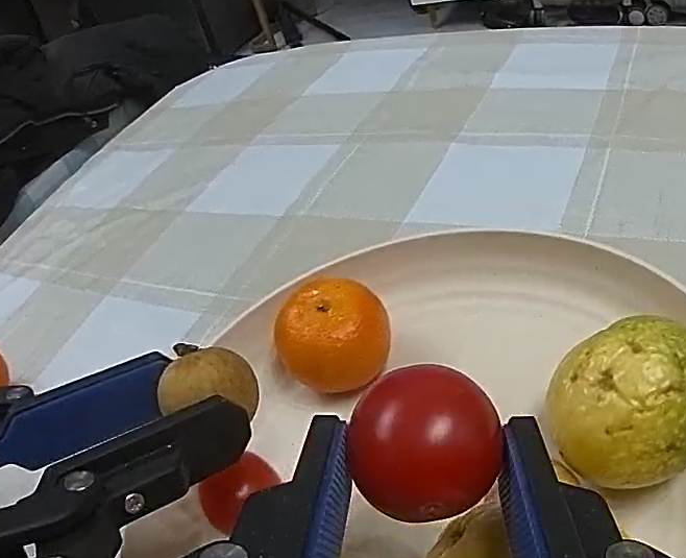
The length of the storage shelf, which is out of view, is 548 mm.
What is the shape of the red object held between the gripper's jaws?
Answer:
Round, nearly spherical
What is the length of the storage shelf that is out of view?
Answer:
548 mm
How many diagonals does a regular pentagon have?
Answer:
Five diagonals
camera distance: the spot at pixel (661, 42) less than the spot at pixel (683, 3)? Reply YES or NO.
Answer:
YES
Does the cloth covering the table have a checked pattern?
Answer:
Yes, the cloth has a checked pattern.
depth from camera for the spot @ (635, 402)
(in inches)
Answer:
5.7 inches
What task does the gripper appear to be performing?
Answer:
Grasping a piece of produce
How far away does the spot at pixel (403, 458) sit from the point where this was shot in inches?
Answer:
4.1 inches
